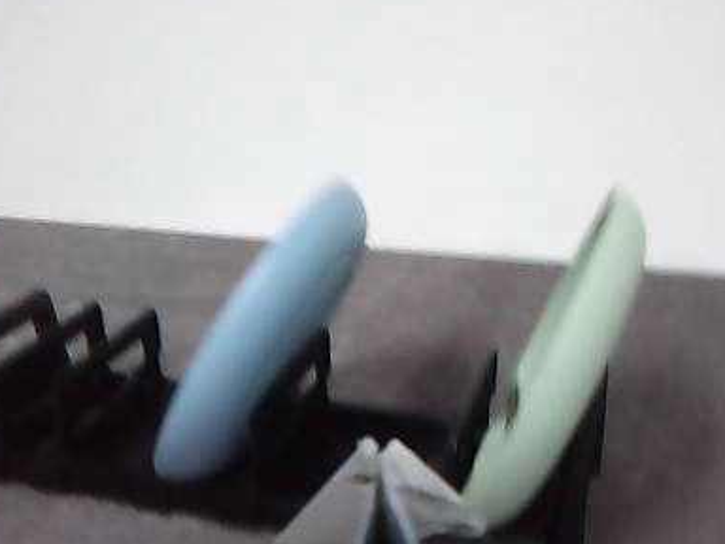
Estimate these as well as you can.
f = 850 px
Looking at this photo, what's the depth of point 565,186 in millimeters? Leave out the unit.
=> 778
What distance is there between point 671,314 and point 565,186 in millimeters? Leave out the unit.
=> 158
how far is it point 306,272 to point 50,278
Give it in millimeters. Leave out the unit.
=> 497
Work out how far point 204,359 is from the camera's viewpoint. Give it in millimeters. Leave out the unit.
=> 393
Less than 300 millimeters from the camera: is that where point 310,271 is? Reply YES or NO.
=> NO.
